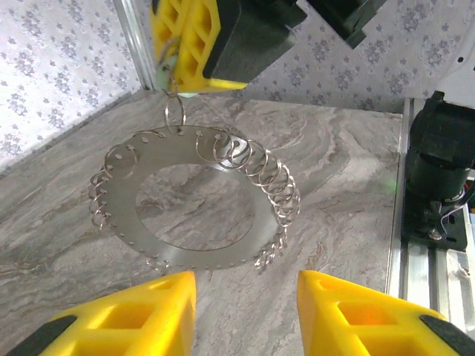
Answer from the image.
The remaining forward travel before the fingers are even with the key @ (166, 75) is 91 mm.
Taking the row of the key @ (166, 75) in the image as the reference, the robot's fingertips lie below it.
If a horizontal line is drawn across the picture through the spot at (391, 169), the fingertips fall below it.
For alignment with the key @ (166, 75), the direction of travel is left.
